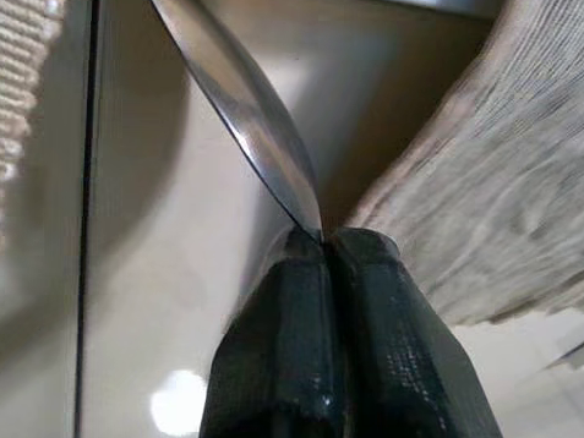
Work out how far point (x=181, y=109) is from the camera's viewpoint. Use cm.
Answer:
11.7 cm
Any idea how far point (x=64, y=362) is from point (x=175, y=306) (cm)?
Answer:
5.6 cm
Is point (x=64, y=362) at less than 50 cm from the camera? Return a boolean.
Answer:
true
